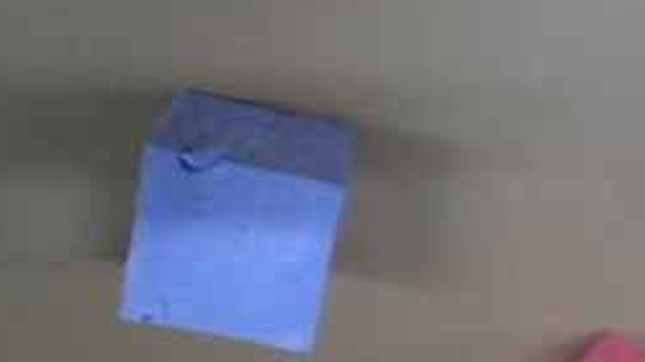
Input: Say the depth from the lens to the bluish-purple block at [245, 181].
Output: 30.4 centimetres.
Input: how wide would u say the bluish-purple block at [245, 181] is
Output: 6.1 centimetres.
